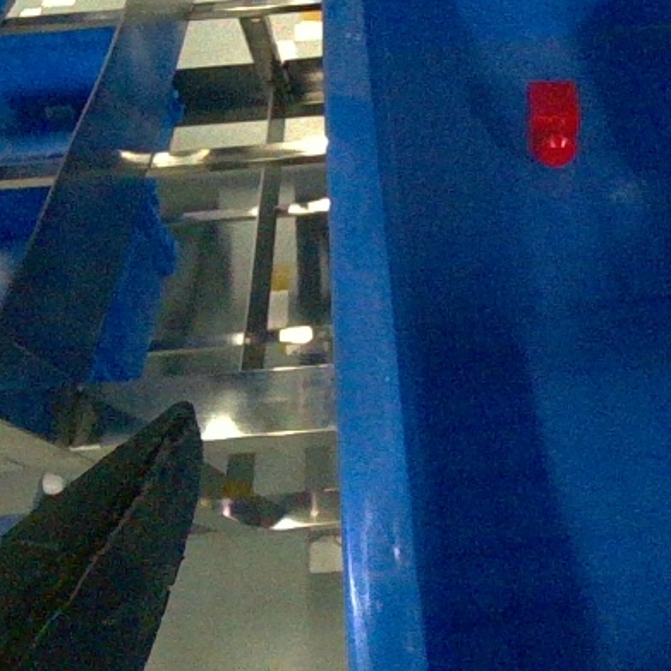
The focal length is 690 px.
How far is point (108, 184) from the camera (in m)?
0.483
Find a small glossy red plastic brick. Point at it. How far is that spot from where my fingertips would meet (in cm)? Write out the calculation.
Where the fingertips would meet: at (483, 427), depth ≈ 10.1 cm
Small glossy red plastic brick: at (551, 100), depth ≈ 46.0 cm
Forward = object depth - fingertip depth = 46.0 - 10.1 = 35.9 cm
Right of the fingertips ≈ 7.7 cm
Down from the fingertips ≈ -13.9 cm
Distance = sqrt(forward^2 + right^2 + down^2) = sqrt(35.9^2 + 7.7^2 + (-13.9)^2) = 39.3 cm
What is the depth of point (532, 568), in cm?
31.5
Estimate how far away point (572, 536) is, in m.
0.323
